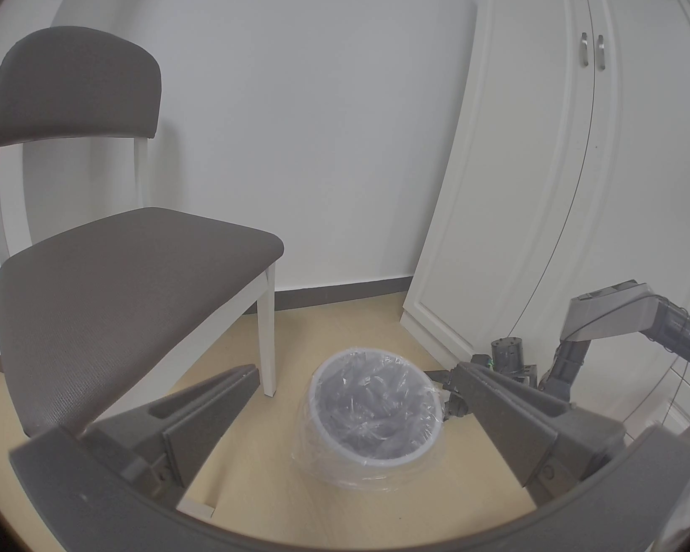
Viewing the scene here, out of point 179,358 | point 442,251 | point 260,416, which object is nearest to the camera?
point 179,358

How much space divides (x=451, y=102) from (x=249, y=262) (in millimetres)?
1009

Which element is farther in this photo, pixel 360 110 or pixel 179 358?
pixel 360 110

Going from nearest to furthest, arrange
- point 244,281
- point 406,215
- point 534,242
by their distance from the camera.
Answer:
point 244,281 < point 534,242 < point 406,215

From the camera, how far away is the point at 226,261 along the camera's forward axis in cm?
25.4

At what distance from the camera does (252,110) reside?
0.462 m

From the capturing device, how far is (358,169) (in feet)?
2.277

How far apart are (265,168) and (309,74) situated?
30.8 cm

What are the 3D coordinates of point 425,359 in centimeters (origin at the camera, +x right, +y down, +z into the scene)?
(29.7, 31.5, 75.8)

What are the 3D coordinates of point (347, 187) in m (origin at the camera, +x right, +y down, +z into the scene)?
(0.006, -0.305, 0.710)

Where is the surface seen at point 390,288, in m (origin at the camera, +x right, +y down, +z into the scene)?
(0.229, 0.063, 1.092)

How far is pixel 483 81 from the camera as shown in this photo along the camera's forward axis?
16.35 inches

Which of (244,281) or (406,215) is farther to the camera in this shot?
(406,215)

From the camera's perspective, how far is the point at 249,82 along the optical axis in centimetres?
41.6

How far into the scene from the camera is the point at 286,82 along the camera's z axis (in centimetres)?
45.3

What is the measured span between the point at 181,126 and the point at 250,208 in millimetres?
305

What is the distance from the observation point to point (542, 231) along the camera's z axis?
1.262ft

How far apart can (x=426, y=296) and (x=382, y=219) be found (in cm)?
35.3

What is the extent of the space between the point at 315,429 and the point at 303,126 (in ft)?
2.342

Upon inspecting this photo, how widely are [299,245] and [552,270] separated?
741 mm

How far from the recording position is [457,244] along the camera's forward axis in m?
0.608

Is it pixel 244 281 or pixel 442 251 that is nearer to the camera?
pixel 244 281

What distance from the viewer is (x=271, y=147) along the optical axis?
54.0 cm
